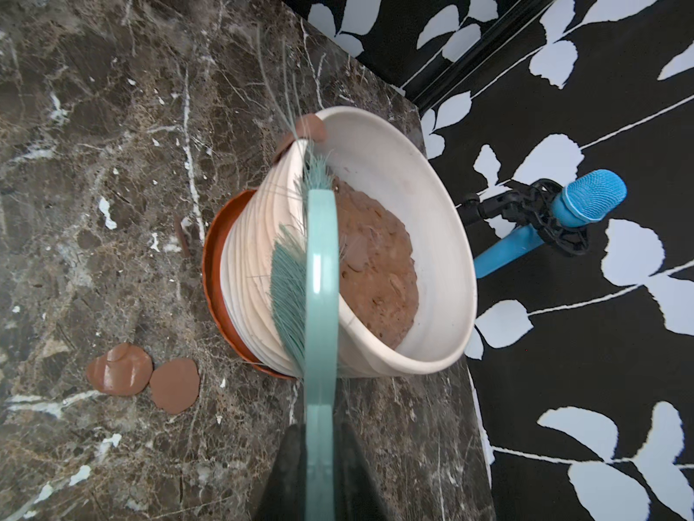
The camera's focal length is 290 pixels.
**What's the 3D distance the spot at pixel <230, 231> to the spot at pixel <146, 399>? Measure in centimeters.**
14.9 centimeters.

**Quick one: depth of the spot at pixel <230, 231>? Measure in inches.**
10.2 inches.

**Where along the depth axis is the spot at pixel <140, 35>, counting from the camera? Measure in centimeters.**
32.0 centimeters.

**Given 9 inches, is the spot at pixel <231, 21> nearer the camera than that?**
No.

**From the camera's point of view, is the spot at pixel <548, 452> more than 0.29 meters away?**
Yes.

